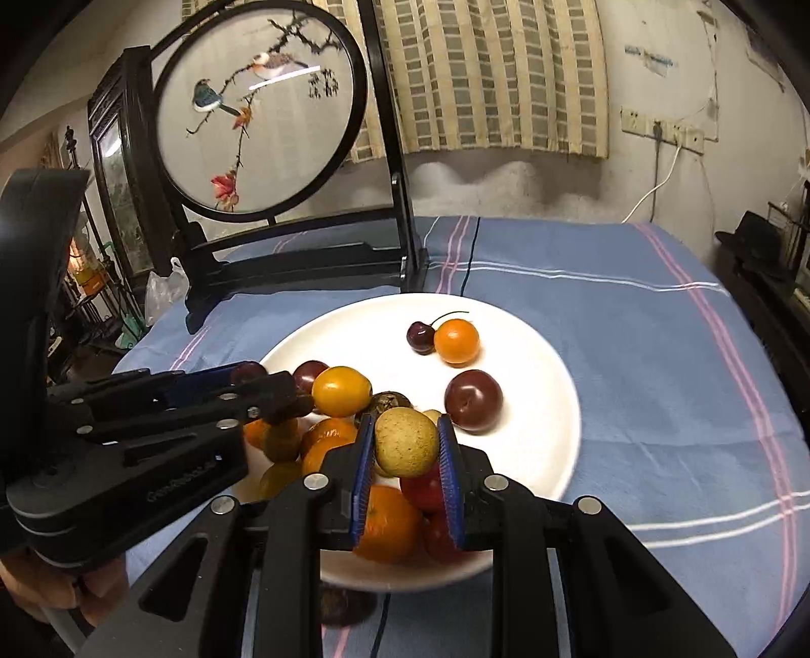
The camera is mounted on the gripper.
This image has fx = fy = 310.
Which way does the yellow fruit seen at (341, 392) slide in the picture if it's pulled away from the dark cherry seen at (474, 396), left or right?
Answer: Left.
After turning the image a quarter turn counterclockwise, would the yellow fruit seen at (341, 392) sit below or above the dark cherry seen at (474, 396)?
Answer: Below.
